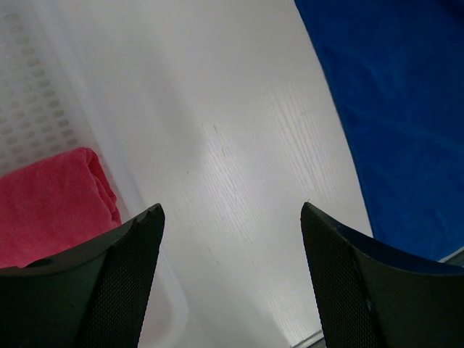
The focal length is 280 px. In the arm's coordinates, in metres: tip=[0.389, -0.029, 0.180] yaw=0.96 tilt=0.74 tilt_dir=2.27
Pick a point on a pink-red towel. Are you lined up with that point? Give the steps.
Pink-red towel: at (50, 199)
Where the gripper would land if lowered straight down: (198, 168)
Gap right in the image ≈ -0.128 m
Gap up in the image ≈ -0.013 m
Image right, in the arm's axes = (cos(yaw), sin(yaw)) = (cos(0.96), sin(0.96)) = (0.574, 0.819)
Image up, in the arm's axes = (-sin(yaw), cos(yaw)) = (-0.819, 0.574)
Move = gap right × image right + gap up × image up = -0.128 × (0.574, 0.819) + (-0.013) × (-0.819, 0.574) = (-0.063, -0.112) m
New position = tip + move = (0.389, -0.029) + (-0.063, -0.112) = (0.326, -0.141) m
Length of the move = √((-0.063)² + (-0.112)²) = 0.129 m
Lined up (within 0.02 m)? 0.129 ≥ 0.02, so no
